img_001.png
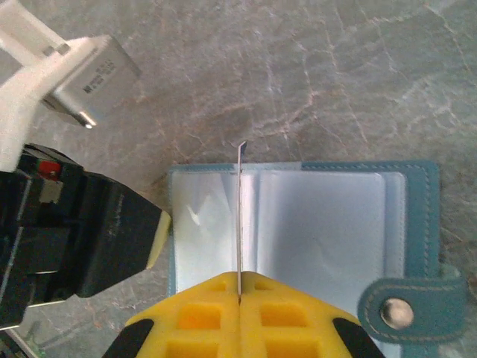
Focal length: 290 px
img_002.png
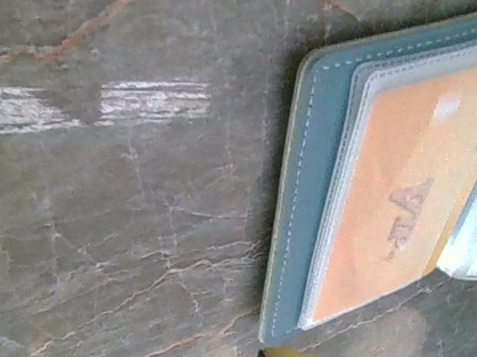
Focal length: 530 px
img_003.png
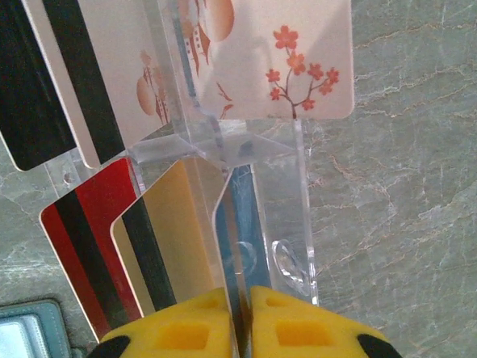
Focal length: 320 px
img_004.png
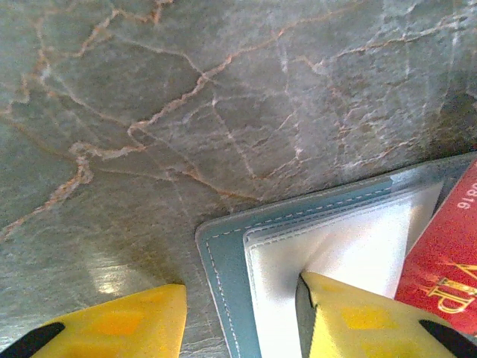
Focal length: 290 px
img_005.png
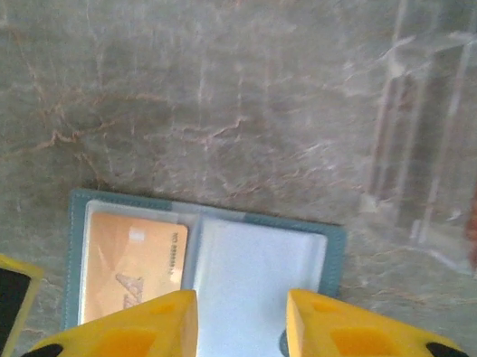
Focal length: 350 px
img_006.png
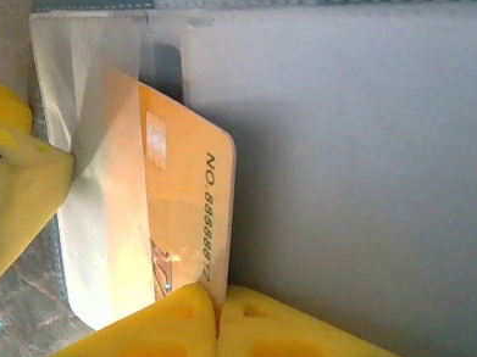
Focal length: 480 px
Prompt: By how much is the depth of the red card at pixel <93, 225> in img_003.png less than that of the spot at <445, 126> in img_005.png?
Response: 6.5 centimetres

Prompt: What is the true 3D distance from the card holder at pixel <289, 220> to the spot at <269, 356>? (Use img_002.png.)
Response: 6.1 centimetres

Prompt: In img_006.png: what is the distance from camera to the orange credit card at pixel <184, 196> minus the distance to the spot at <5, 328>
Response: -14.4 centimetres

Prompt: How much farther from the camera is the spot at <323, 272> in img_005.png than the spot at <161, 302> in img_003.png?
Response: 9.9 centimetres

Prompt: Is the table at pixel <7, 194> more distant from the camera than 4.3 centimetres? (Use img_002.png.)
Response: Yes

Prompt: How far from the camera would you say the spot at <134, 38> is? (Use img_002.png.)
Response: 10.0 centimetres

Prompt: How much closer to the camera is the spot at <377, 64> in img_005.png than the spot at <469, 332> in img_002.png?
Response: 11.5 centimetres

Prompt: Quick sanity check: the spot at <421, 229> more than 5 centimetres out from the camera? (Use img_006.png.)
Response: Yes

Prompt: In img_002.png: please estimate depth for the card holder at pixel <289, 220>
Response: 14.5 centimetres

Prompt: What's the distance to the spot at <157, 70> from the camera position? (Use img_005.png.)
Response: 19.2 centimetres

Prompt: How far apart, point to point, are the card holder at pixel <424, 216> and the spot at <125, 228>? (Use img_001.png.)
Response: 14.2 centimetres

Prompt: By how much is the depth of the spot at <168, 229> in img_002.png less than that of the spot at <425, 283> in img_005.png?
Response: 6.8 centimetres

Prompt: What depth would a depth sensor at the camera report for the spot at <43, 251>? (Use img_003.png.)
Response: 17.7 centimetres

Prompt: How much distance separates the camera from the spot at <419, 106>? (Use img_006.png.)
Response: 6.5 centimetres

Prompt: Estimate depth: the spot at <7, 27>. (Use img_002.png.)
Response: 8.6 centimetres

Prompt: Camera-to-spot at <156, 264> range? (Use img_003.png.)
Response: 10.4 centimetres

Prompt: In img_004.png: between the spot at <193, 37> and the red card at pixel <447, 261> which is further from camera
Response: The red card at pixel <447, 261>

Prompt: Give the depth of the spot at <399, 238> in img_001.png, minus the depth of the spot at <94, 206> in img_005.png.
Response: -7.3 centimetres

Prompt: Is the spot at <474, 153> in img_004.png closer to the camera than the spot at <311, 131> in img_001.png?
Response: Yes

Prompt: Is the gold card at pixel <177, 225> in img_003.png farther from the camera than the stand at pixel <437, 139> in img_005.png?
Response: No

